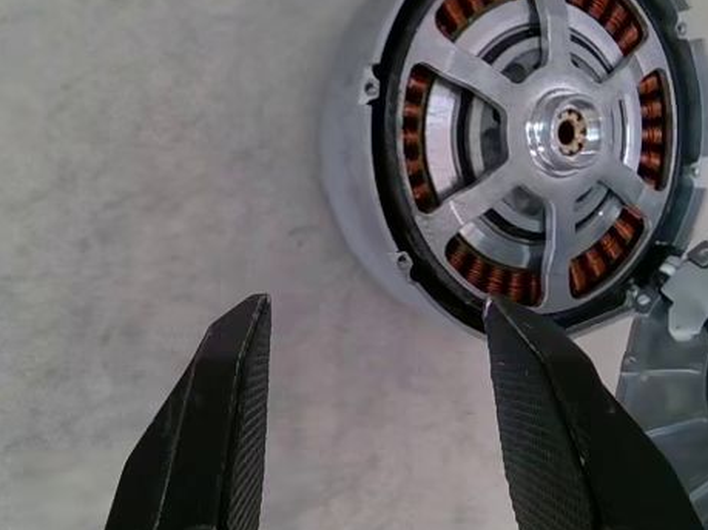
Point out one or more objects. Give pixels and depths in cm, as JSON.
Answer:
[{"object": "spoked rotor", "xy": [551, 134], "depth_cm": 13.6}]

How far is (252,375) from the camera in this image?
0.264ft

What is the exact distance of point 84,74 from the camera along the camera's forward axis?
12.3cm

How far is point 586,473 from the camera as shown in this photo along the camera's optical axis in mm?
67

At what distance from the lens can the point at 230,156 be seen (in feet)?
0.46

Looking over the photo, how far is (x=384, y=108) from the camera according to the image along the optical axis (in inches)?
5.08

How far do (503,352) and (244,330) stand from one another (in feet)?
0.13

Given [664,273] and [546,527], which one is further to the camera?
[664,273]

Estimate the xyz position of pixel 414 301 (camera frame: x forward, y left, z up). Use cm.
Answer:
(14.5, -1.4, -0.8)

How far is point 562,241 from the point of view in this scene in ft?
0.48

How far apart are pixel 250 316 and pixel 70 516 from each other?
78 millimetres

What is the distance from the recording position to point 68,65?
121 millimetres

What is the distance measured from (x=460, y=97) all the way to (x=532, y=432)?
0.08m

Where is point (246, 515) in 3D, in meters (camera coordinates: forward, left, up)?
(0.074, 0.013, -0.030)

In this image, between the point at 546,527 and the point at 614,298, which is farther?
the point at 614,298

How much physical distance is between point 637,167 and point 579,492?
107 mm

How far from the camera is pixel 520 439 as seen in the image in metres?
0.09
